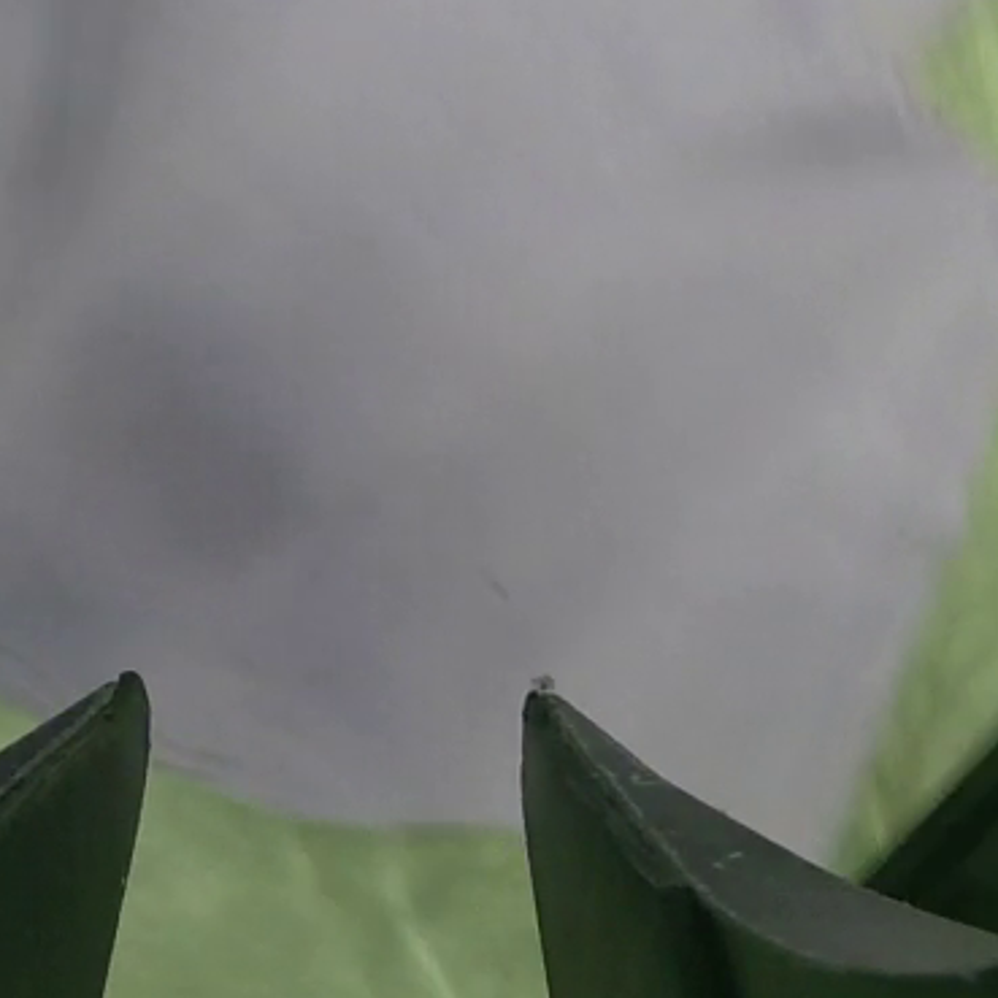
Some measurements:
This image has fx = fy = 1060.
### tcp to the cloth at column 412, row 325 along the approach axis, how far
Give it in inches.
The cloth at column 412, row 325 is 4.3 inches ahead.

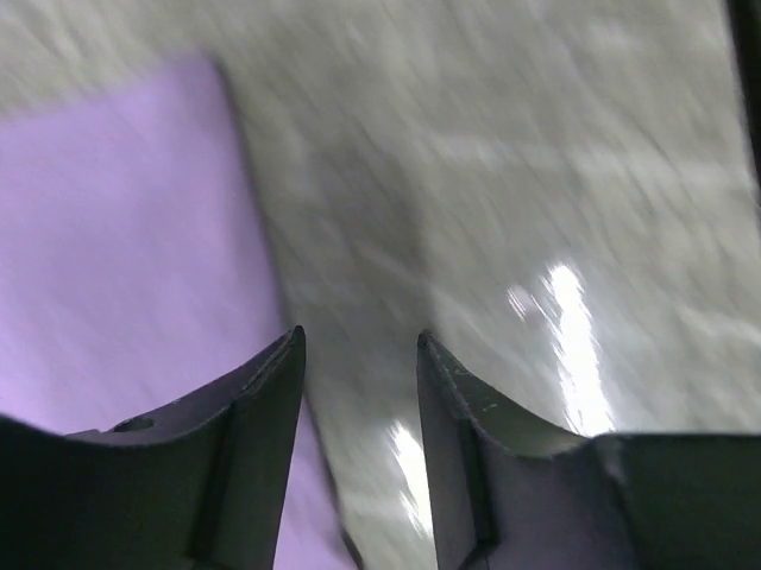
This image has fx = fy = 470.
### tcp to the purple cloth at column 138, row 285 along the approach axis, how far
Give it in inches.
The purple cloth at column 138, row 285 is 0.8 inches ahead.

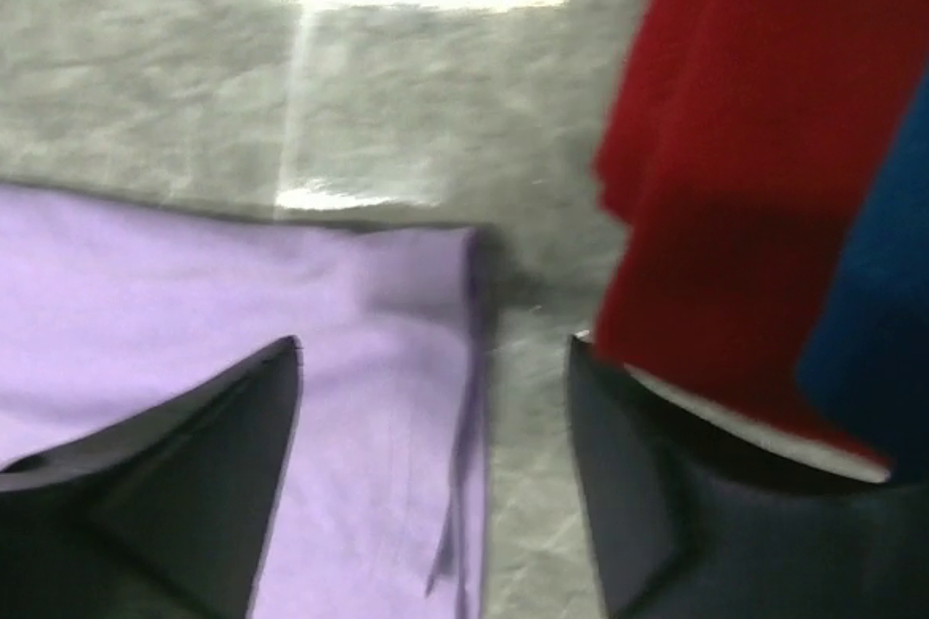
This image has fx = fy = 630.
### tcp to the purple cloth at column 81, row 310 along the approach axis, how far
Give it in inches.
The purple cloth at column 81, row 310 is 2.2 inches ahead.

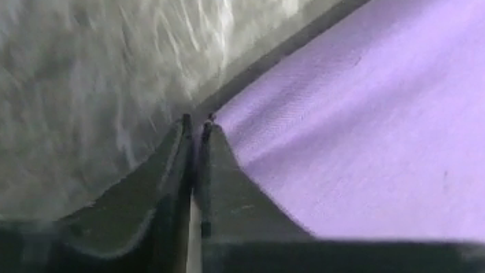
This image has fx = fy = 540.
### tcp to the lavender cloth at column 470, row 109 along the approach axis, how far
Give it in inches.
The lavender cloth at column 470, row 109 is 2.0 inches ahead.

